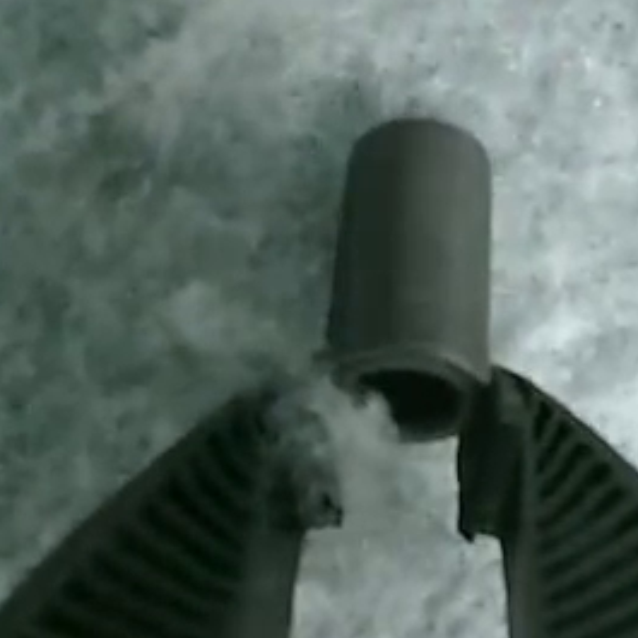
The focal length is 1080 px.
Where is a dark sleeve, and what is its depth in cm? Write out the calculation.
Position in the image: (412, 253)
Endpoints: (408, 119), (408, 439)
Size in pixels = 439 - 119 = 320 px
Real size ≈ 3.6 cm
Distance = focal length · real size / size in pixels = 1080 · 3.6 / 320 = 12.2 cm
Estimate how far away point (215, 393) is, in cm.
13.1
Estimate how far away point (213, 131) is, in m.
0.137
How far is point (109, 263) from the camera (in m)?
0.131
